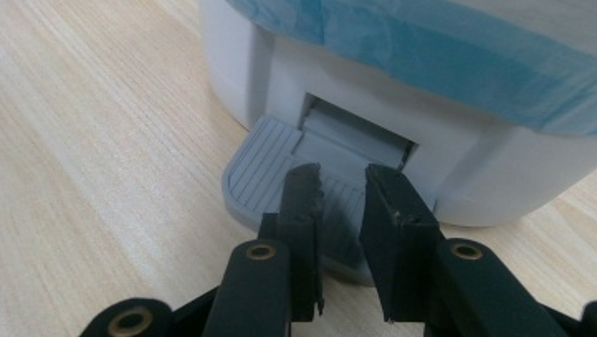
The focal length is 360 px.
How far is the point at 52,114 from me, looking through this camera?
about 0.137 m

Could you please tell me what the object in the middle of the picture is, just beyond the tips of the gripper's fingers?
It is a ribbed grey pedal.

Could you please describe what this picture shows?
A black two-fingered gripper is held over the grey foot pedal of a white bin with a blue plastic liner, standing on a light wood-grain surface.

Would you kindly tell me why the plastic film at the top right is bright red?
It's blue, not red.

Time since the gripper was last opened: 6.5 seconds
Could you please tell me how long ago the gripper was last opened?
The gripper was last opened 6.5 seconds ago.

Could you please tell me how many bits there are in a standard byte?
Eight bits.

